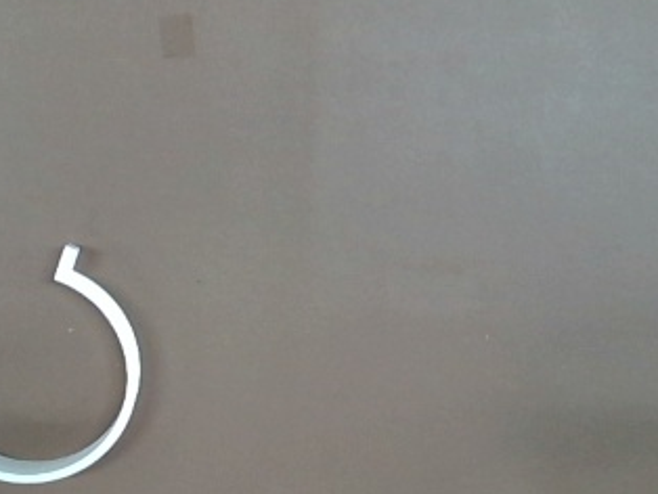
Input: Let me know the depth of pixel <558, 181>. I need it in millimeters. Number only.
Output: 620
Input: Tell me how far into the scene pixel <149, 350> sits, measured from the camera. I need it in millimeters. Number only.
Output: 584
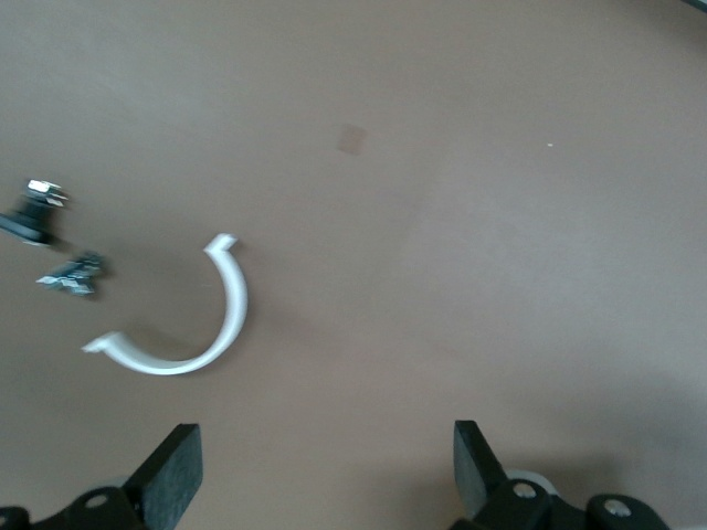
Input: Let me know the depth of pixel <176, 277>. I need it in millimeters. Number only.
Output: 472
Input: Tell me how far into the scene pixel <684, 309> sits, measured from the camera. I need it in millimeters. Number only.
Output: 479
